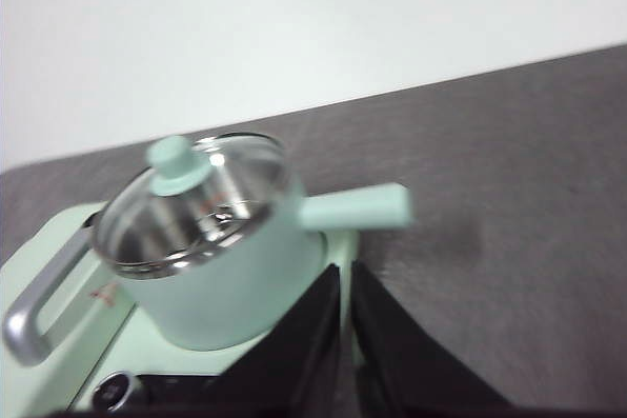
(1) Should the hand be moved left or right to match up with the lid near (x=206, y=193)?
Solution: Looks like left.
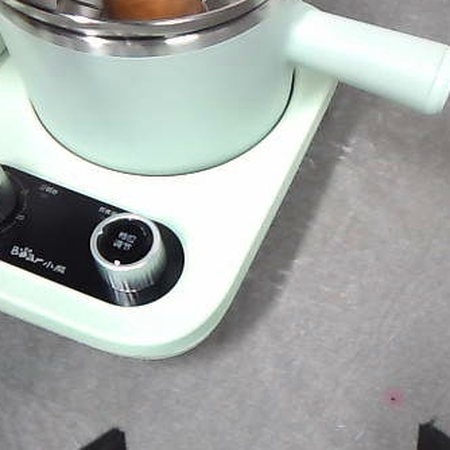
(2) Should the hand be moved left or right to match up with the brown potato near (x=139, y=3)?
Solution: Looks like left.
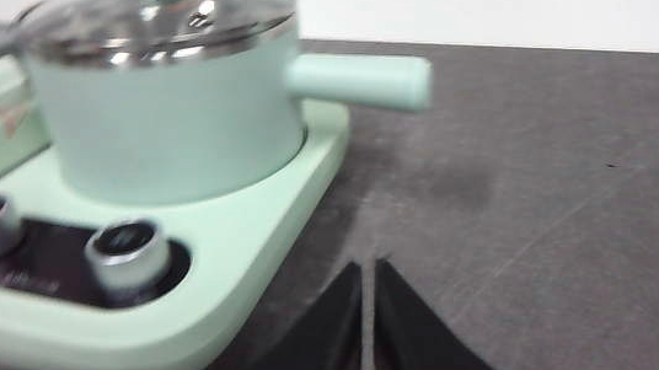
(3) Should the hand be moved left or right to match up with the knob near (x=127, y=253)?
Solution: Looks like left.
